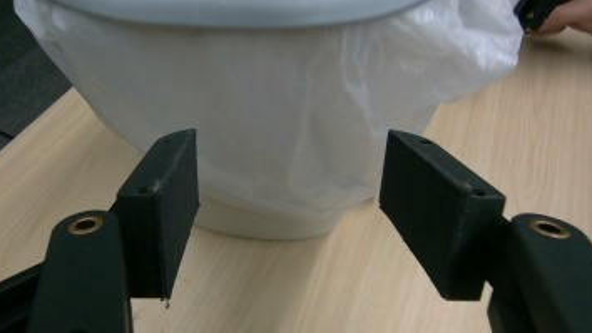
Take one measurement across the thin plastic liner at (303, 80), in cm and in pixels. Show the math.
Actual span ~ 20.5 cm
Edges: (79, 91), (509, 71)
Span in the image = sqrt((509 - 79)**2 + (91 - 71)**2) = 430 px
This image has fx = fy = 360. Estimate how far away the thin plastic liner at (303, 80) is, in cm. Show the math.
Distance = focal length * actual span / span in the image = 360 * 20.5 / 430 = 17.2 cm
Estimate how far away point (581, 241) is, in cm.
6.3
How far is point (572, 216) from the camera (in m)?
0.33
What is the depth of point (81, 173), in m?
0.39
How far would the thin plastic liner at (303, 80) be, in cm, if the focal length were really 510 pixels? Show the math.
Distance = focal length * actual span / span in the image = 510 * 20.5 / 430 = 24.3 cm
